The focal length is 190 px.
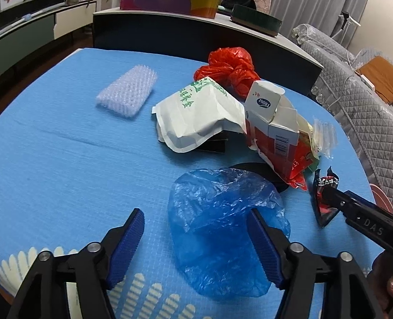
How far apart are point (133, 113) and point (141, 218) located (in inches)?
5.82

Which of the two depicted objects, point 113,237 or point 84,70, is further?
point 84,70

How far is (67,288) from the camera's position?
0.294 ft

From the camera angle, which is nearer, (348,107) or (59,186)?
(59,186)

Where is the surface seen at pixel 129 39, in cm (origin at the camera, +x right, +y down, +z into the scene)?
(-16.1, -29.0, 35.5)

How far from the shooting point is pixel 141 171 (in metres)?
0.176

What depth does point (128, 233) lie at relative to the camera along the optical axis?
0.089 meters

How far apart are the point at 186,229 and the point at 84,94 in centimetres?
24.8

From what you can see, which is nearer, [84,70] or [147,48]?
[84,70]

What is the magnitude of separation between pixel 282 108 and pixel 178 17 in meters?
0.346

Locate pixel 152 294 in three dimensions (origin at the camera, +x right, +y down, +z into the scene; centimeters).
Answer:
(-3.3, 10.0, 10.7)

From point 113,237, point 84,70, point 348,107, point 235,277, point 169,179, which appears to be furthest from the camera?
point 348,107

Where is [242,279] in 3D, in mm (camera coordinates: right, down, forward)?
(32, 84, 107)

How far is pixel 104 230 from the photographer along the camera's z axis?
0.132 metres

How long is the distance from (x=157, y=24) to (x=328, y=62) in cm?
122.6

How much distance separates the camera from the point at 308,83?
0.381 m

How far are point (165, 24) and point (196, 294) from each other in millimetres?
462

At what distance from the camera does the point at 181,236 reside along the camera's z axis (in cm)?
11.7

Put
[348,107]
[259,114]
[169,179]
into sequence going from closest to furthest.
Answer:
[259,114], [169,179], [348,107]

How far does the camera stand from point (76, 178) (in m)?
0.153

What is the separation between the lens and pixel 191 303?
108 mm

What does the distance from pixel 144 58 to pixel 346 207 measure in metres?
0.427

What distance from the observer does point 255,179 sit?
0.421ft
